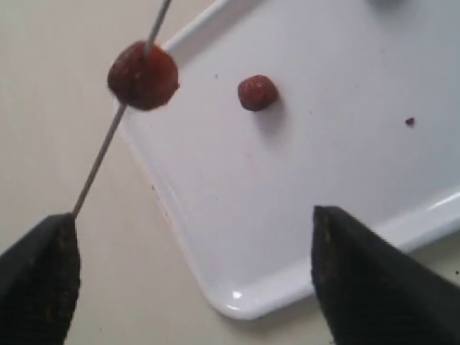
(1) Calculate the gripper-frame translation, excluding approach, that aligns the gripper with the tray near x=360, y=59.
1. right: 10.3 centimetres, up: 1.0 centimetres 2. left: 10.3 centimetres, up: 1.0 centimetres
Solution: 1
(2) how far ahead of the gripper tips is the tray near x=360, y=59 along its axis
1. 33.8 centimetres 2. 131.1 centimetres 3. 66.6 centimetres 4. 17.2 centimetres
Solution: 4
